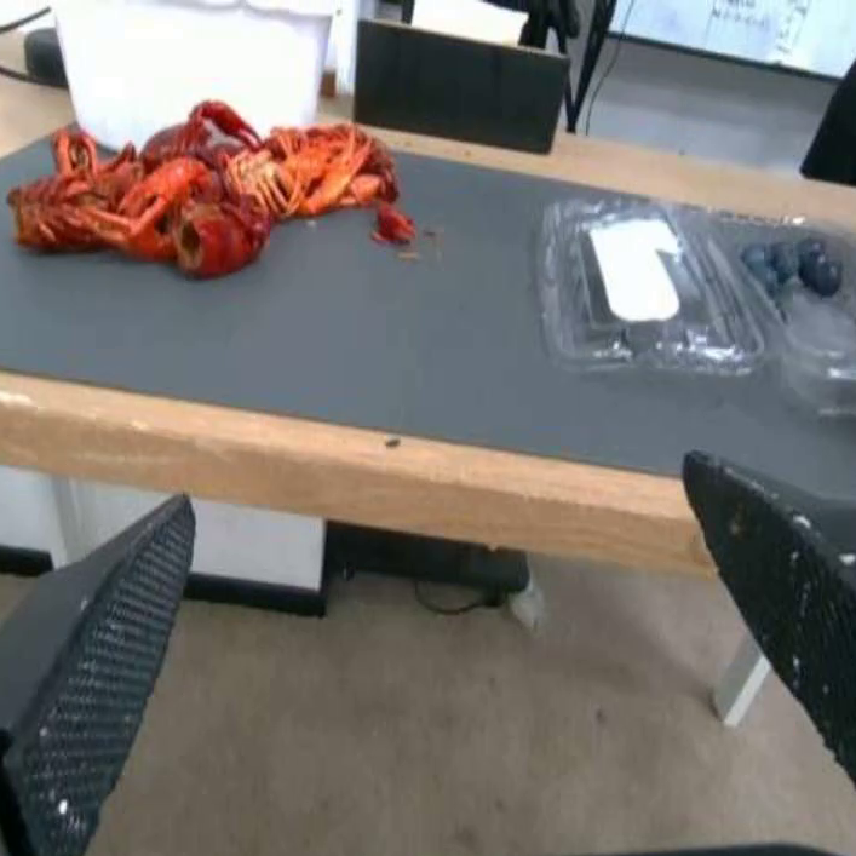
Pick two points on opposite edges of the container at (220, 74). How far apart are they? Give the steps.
True size: about 18.4 cm
Edge pixels: (67, 74), (321, 74)
Size in the image = 321 - 67 = 254 px
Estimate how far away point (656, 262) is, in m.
0.34
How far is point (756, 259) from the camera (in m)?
0.39
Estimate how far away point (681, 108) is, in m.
2.70
